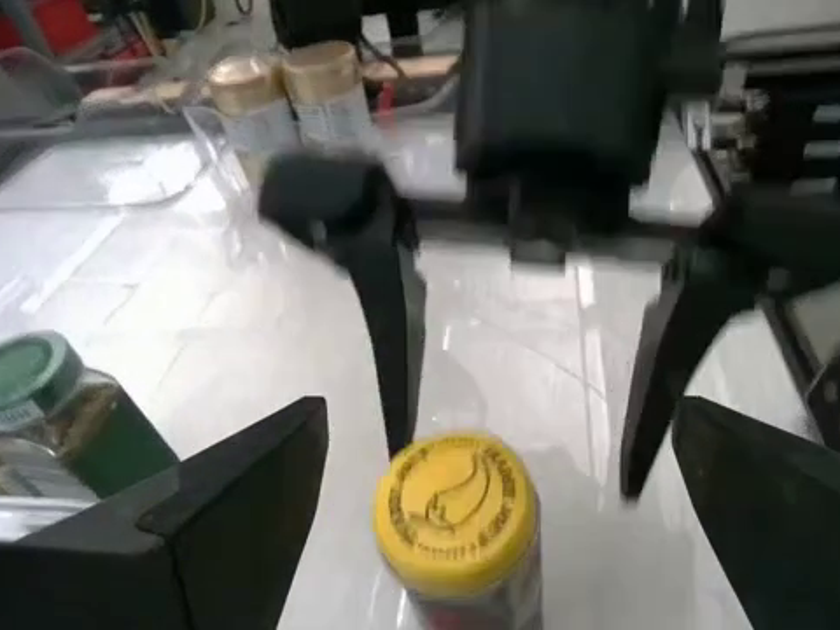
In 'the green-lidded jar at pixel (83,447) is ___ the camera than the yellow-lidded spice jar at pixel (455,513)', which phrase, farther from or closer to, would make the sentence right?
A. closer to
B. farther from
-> B. farther from
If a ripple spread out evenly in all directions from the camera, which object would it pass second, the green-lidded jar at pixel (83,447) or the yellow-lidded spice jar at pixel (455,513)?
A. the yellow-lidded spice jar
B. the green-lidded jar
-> B. the green-lidded jar
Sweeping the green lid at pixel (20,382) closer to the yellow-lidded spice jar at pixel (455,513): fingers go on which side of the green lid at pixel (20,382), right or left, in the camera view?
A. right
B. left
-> B. left
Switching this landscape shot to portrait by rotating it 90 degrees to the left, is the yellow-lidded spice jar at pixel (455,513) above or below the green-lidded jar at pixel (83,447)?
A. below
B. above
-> B. above
